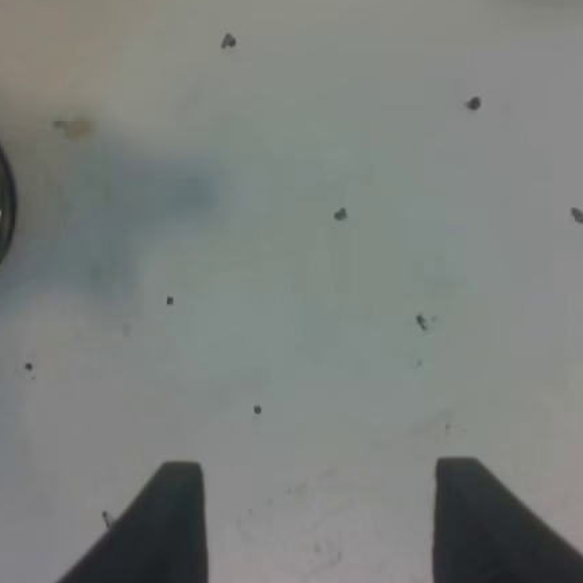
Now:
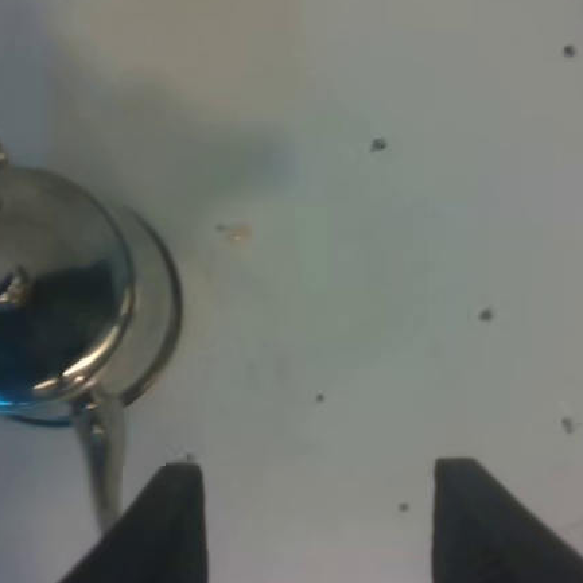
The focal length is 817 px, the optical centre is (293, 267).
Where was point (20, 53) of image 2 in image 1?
out of view
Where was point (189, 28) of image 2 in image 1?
out of view
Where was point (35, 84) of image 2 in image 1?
out of view
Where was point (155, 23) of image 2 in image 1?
out of view
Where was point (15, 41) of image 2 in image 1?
out of view
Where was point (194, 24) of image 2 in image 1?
out of view
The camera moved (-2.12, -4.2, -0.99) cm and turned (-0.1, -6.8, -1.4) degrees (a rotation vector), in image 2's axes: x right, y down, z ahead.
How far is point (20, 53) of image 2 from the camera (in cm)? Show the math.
In image 1: out of view, so can't triangulate
Estimated depth ≈ 32.7 cm
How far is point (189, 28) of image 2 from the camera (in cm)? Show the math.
In image 1: out of view, so can't triangulate
Estimated depth ≈ 33.3 cm
